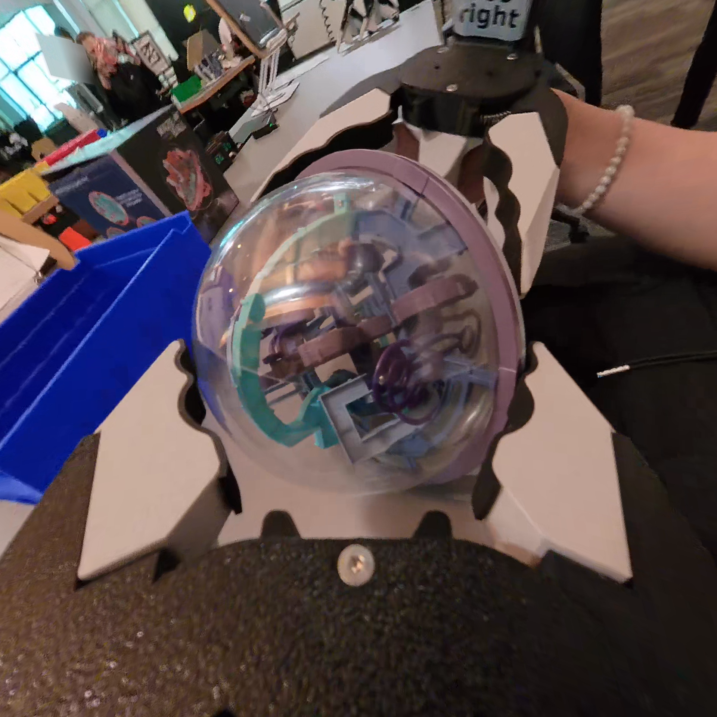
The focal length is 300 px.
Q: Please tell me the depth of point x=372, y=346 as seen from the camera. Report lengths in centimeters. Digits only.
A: 10.8
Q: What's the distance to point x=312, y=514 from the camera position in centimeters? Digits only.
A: 20.0
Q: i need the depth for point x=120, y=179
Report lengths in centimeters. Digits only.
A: 42.4
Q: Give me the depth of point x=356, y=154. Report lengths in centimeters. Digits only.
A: 11.9
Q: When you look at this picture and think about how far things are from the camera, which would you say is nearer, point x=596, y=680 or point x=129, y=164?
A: point x=596, y=680
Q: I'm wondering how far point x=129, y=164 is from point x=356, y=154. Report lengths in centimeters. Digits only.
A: 47.4
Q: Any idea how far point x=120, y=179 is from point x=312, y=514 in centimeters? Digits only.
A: 51.9
